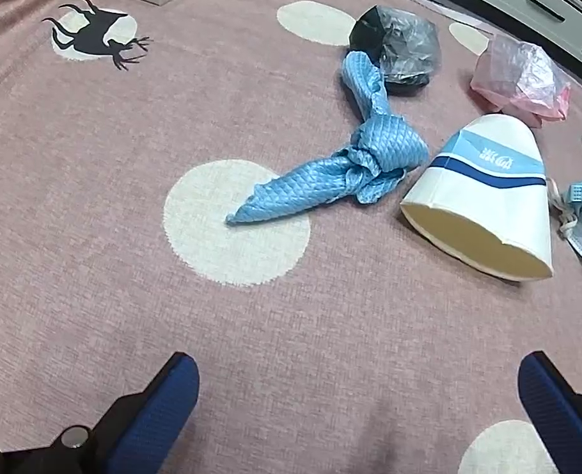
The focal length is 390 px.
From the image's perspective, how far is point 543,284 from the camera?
20.7cm

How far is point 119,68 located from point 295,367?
0.21 metres

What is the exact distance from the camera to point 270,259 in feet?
0.59

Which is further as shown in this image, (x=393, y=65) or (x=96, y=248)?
(x=393, y=65)

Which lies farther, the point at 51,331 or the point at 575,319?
the point at 575,319

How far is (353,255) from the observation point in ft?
0.62

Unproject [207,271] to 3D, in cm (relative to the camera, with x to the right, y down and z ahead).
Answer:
(-3.7, 1.5, 17.1)

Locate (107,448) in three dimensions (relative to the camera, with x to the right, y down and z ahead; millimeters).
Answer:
(-41, 43, 68)

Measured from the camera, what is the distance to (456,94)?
286mm

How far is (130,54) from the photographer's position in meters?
0.23

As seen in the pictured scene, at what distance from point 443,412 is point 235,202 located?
5.51 inches

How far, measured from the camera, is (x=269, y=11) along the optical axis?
11.35 inches

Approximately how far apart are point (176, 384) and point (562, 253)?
0.25 meters

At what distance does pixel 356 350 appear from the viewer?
0.543 ft

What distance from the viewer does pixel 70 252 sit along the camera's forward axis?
0.526 ft

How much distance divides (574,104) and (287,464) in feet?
1.53

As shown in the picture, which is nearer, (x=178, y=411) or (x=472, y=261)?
(x=178, y=411)

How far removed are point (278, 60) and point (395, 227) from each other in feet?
0.47

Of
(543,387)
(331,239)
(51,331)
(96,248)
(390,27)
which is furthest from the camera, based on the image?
(390,27)

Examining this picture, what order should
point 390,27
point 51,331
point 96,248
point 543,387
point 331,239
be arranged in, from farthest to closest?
point 390,27 → point 331,239 → point 96,248 → point 51,331 → point 543,387

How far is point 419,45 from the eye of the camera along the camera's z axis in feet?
0.78

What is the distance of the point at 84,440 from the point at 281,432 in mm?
91

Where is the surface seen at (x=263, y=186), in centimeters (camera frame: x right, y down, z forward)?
(-1.3, -2.4, 18.5)
